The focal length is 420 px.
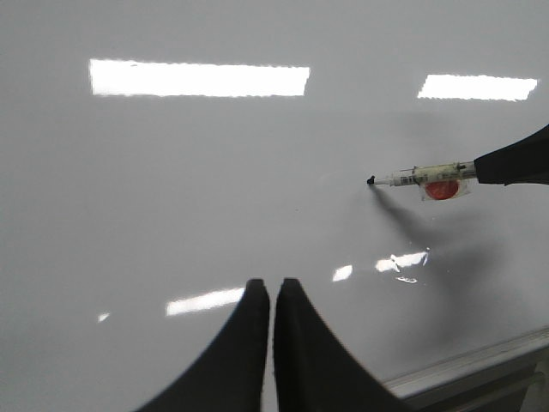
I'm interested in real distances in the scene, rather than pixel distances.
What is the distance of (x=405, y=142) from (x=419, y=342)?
0.198 meters

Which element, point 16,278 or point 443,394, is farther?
point 443,394

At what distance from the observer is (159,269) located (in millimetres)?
308

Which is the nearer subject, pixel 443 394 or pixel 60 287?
pixel 60 287

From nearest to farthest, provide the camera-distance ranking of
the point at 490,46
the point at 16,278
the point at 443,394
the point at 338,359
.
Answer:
the point at 338,359, the point at 16,278, the point at 443,394, the point at 490,46

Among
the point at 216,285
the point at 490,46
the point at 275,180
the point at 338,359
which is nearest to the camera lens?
the point at 338,359

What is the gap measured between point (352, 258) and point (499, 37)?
1.296ft

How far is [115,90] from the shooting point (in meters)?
0.329

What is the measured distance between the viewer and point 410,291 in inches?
15.82

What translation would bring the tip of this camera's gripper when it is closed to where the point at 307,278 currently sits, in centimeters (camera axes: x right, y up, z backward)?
(2.8, -4.3, -24.2)

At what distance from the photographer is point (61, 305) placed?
0.276m

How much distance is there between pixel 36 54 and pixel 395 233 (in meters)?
0.339

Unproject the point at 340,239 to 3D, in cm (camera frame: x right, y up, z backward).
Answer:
(5.9, -4.5, -38.3)

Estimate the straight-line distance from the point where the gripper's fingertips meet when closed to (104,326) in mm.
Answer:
211

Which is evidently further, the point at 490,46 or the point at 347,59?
the point at 490,46

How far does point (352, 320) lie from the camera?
1.200ft

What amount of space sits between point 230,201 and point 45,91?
0.156 metres

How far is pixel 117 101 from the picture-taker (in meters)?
0.328

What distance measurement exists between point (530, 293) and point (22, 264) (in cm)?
49.1

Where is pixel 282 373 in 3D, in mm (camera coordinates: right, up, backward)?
(2, -40, -92)

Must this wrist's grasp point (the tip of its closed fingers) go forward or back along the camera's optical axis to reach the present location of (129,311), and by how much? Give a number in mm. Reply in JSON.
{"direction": "forward", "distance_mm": 176}

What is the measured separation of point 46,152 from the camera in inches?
11.67

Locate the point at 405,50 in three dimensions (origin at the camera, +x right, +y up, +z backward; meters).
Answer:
(0.148, 0.158, -0.485)

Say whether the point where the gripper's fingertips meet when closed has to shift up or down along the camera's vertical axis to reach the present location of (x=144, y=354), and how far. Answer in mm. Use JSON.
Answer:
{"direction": "down", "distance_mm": 79}

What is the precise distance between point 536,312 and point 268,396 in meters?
0.329

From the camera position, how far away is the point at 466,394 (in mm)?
424

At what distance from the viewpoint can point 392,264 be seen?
401 millimetres
